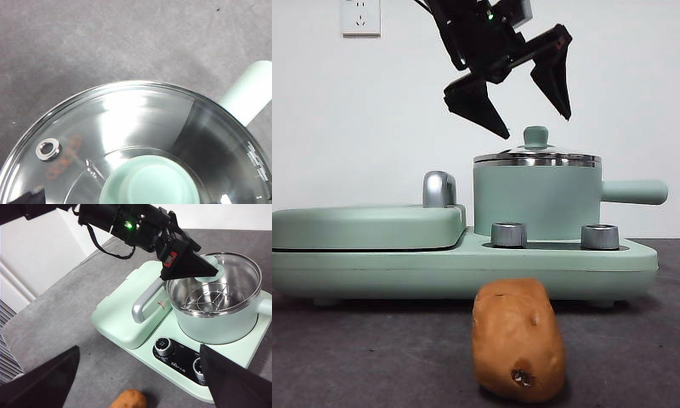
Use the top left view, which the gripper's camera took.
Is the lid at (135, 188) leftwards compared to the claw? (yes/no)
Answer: yes
